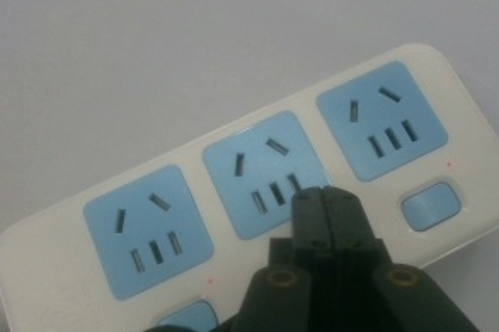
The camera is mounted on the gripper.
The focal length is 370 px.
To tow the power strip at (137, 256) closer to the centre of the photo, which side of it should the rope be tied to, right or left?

Right.

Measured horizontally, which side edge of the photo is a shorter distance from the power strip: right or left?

Left.

